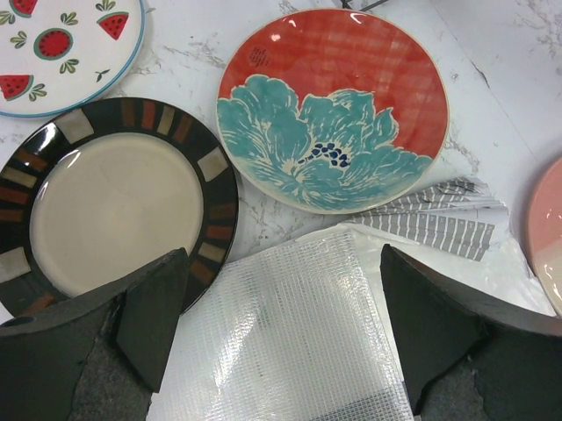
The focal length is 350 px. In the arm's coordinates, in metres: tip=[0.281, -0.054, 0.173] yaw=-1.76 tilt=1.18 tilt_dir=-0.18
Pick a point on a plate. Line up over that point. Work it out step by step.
Plate: at (332, 111)
Going straight down, the gripper lands at: (291, 285)
Error right in the image ≈ 0.042 m
Error up in the image ≈ 0.166 m
Image right, in the arm's axes = (cos(yaw), sin(yaw)) = (cos(-1.76), sin(-1.76)) = (-0.188, -0.982)
Image up, in the arm's axes = (-sin(yaw), cos(yaw)) = (0.982, -0.188)
Move = error right × image right + error up × image up = 0.042 × (-0.188, -0.982) + 0.166 × (0.982, -0.188) = (0.155, -0.072) m
Target = tip + move = (0.281, -0.054) + (0.155, -0.072) = (0.436, -0.126) m
Length of the move = √(0.155² + (-0.072)²) = 0.171 m
Lined up before the move (within 0.02 m)? 0.171 ≥ 0.02, so no
